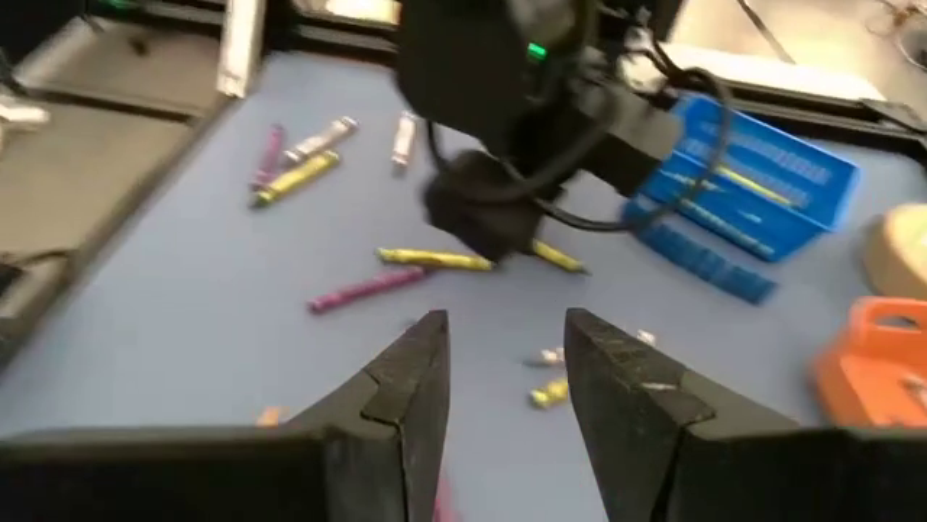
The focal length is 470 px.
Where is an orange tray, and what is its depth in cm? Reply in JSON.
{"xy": [871, 369], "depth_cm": 31.9}
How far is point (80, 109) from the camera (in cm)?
43.1
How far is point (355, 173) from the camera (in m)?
0.41
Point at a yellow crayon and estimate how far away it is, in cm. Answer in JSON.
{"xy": [294, 179], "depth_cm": 38.8}
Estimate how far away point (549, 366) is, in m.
0.30
